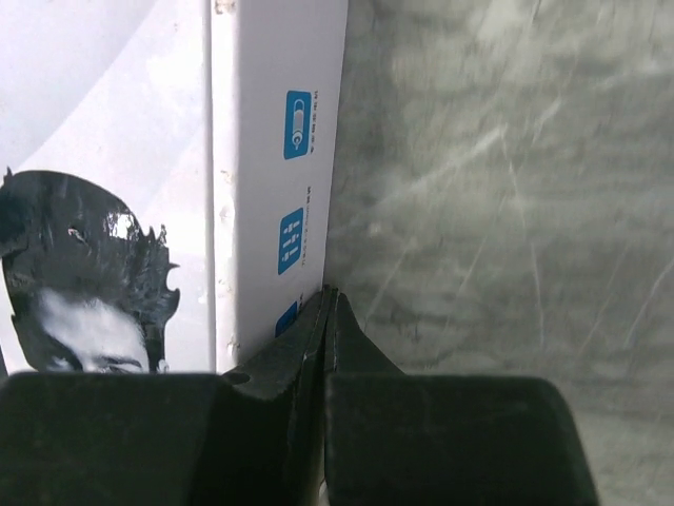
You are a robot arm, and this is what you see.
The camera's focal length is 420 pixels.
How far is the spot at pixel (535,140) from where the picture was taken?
About 11.5 centimeters.
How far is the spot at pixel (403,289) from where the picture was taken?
About 14.2 centimeters.
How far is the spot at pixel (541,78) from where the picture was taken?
About 11.0 centimeters.
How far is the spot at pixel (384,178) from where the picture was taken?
About 13.2 centimeters.
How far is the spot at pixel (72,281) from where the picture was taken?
About 10.5 centimeters.
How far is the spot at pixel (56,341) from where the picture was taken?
About 11.2 centimeters.
